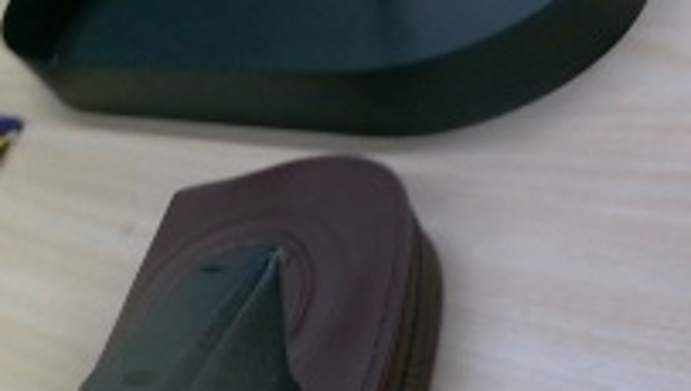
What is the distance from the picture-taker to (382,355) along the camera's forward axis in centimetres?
15.9

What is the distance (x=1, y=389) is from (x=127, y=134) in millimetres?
111

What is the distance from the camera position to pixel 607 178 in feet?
0.648

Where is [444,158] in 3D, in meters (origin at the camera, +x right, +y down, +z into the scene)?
(0.031, -0.012, 0.230)

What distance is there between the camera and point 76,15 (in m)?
0.404

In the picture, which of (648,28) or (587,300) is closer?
(587,300)

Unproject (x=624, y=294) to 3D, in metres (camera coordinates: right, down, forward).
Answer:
(0.068, 0.024, 0.172)

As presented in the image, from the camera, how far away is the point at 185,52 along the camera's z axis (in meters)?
0.341

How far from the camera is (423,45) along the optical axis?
0.882 ft

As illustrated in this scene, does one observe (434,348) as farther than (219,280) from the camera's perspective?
Yes

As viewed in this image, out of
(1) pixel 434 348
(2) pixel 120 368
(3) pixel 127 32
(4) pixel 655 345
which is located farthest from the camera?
(3) pixel 127 32

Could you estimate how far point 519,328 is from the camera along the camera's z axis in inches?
7.07

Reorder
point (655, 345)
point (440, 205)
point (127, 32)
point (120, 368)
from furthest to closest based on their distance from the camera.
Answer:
point (127, 32), point (440, 205), point (655, 345), point (120, 368)

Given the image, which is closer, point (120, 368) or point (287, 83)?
point (120, 368)

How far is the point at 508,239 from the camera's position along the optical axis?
19.9 cm

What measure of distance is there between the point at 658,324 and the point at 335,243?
0.081 meters

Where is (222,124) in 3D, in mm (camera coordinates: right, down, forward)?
(-44, -26, 290)

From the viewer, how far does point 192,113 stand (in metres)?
0.294

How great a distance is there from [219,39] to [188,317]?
26.4 centimetres

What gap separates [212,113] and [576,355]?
170mm

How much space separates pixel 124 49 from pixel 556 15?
0.734 ft

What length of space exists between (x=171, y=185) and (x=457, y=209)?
0.115 metres

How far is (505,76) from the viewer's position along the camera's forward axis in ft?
0.723
